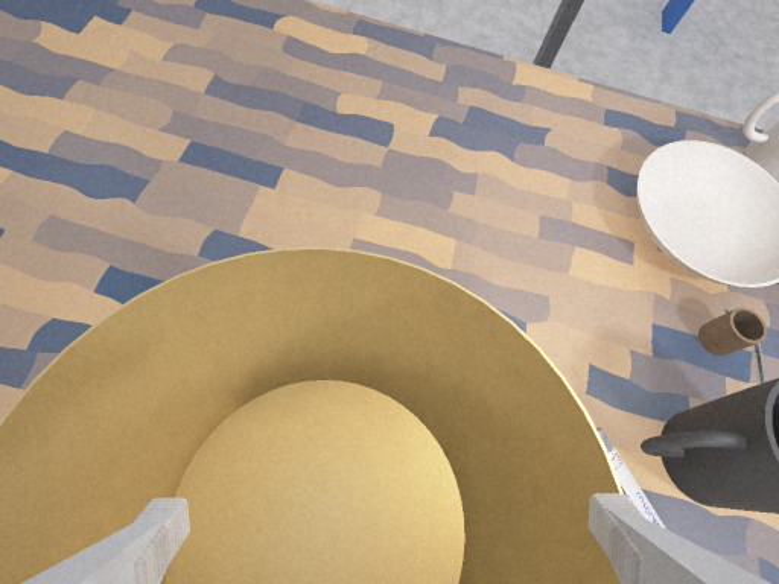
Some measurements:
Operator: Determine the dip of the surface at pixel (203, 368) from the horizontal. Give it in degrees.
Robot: 87 deg
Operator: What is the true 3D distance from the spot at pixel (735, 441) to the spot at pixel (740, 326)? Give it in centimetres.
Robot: 17.5 cm
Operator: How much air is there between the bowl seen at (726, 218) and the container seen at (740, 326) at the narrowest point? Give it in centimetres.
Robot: 2.1 cm
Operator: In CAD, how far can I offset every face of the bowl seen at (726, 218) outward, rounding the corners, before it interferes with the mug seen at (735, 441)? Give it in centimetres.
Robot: 10.8 cm
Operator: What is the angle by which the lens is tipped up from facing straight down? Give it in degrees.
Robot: 25 deg
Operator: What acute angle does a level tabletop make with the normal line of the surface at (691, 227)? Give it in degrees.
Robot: 90 deg
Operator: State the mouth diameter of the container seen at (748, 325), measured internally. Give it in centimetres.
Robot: 2.8 cm
